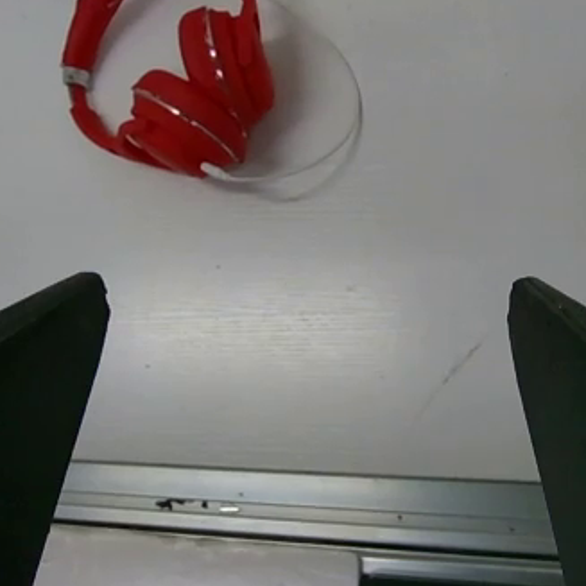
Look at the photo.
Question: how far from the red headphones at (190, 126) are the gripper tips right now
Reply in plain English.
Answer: I estimate 328 mm.

